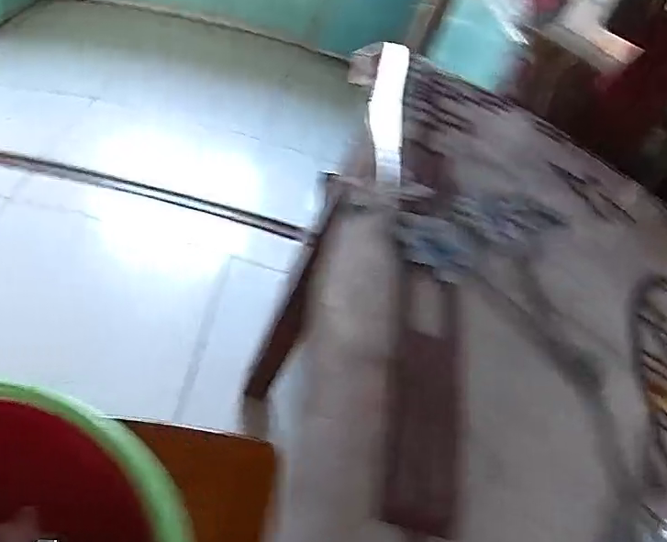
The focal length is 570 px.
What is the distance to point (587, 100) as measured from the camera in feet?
3.683

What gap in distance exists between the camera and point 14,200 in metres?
1.289

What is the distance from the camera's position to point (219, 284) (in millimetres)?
1311

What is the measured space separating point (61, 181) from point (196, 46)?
3.648 ft

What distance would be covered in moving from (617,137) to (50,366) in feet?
4.346

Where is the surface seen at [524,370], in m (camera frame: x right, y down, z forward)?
(0.123, 0.057, 0.345)

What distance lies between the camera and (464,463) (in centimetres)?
27.5

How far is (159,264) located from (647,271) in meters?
1.055

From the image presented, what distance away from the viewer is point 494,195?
19.30 inches

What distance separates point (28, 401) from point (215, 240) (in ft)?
3.732

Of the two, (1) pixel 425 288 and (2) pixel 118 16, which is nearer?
(1) pixel 425 288

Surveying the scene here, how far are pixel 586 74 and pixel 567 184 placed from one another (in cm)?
67.0

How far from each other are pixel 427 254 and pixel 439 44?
92.8 cm

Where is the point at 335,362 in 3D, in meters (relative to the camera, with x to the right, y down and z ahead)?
(0.001, 0.050, 0.307)

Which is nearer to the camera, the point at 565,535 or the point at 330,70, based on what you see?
the point at 565,535

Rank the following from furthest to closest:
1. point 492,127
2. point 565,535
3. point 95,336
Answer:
point 95,336, point 492,127, point 565,535

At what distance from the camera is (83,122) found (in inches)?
63.57

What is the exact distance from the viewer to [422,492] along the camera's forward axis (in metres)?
0.253

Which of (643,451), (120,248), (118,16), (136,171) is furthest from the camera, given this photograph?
(118,16)

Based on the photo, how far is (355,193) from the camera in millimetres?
445

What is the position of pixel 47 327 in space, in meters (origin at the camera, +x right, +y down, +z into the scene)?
(-0.590, 0.102, 1.065)

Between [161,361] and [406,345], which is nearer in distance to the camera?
[406,345]

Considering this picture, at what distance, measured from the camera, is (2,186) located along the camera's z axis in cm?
131.2
